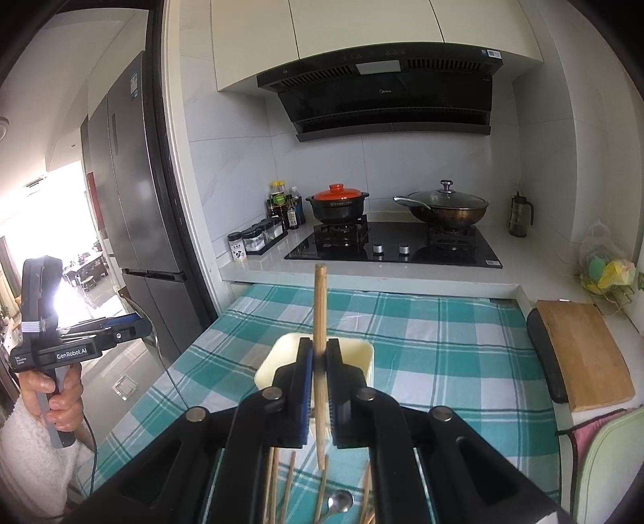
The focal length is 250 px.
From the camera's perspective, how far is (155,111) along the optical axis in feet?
1.893

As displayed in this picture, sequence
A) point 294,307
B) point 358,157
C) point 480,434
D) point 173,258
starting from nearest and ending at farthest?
point 480,434 → point 294,307 → point 173,258 → point 358,157

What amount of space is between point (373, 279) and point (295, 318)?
0.804 ft

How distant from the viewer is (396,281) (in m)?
0.669

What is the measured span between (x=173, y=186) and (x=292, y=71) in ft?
1.916

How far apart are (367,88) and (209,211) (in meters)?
0.782

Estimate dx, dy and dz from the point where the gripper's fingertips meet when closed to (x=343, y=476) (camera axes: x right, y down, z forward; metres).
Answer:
(0.038, 0.261, 0.155)

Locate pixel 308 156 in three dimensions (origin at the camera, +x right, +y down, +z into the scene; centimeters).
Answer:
(-4.7, -62.4, 115.5)

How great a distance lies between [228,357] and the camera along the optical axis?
0.558m

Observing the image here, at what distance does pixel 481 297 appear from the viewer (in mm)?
586

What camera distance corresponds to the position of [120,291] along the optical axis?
1.626 metres

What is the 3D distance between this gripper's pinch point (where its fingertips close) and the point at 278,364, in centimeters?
28.7

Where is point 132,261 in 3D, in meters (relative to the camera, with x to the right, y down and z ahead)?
(-1.061, -0.099, 1.126)

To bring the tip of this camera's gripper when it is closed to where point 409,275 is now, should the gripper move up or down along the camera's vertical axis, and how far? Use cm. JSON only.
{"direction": "up", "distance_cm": 4.5}

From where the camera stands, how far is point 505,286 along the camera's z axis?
0.542 m

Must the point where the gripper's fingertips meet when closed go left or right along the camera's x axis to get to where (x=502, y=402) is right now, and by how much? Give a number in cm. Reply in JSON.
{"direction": "right", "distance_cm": 34.1}

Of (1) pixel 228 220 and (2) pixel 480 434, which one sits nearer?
(2) pixel 480 434

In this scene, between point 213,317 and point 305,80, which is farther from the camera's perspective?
point 213,317

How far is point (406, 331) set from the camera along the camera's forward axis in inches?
21.71

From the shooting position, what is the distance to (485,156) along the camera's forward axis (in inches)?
32.68

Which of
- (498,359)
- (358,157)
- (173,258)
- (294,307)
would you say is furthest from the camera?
(358,157)

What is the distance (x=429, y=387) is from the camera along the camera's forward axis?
1.316 feet

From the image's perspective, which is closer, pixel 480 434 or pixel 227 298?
pixel 480 434

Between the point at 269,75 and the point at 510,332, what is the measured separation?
1110 millimetres

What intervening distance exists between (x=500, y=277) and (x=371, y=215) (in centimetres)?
73.1

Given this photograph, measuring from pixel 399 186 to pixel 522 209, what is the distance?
0.596 meters

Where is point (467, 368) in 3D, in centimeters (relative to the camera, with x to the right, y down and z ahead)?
(30.7, 18.3, 41.4)
